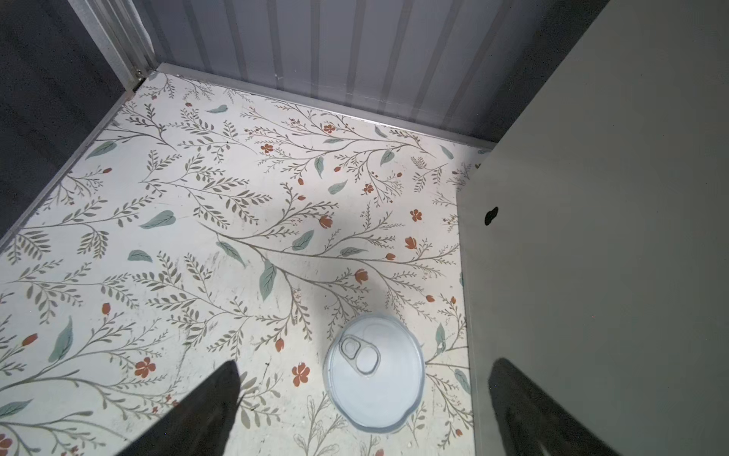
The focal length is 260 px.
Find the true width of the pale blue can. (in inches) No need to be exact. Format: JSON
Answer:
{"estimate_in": 3}
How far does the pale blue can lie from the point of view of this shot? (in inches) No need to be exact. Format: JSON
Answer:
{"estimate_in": 7}
